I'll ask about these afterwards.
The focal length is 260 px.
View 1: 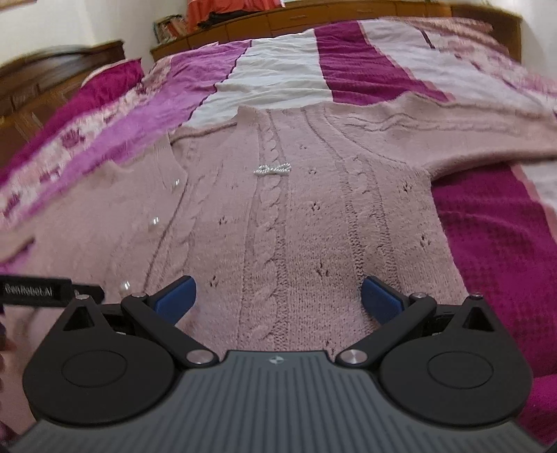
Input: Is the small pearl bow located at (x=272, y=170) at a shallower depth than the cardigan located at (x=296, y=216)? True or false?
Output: False.
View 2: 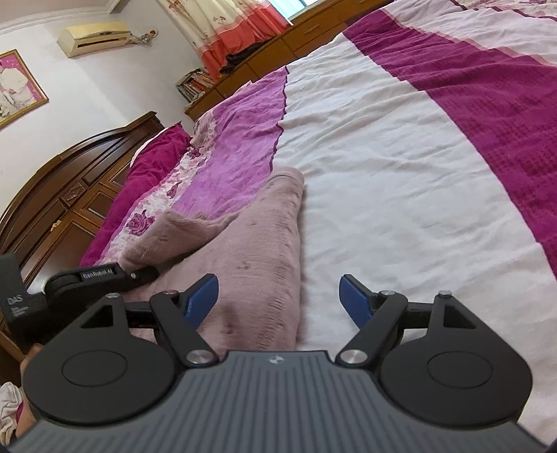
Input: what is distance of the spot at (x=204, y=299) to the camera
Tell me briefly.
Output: Approximately 0.11 metres.
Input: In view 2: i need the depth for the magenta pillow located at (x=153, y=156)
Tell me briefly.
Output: 1.18 metres, roughly.
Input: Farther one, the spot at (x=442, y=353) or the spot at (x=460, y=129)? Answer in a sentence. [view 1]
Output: The spot at (x=460, y=129), it's more distant.
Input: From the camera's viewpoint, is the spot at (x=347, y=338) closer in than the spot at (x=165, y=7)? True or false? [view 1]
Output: True.
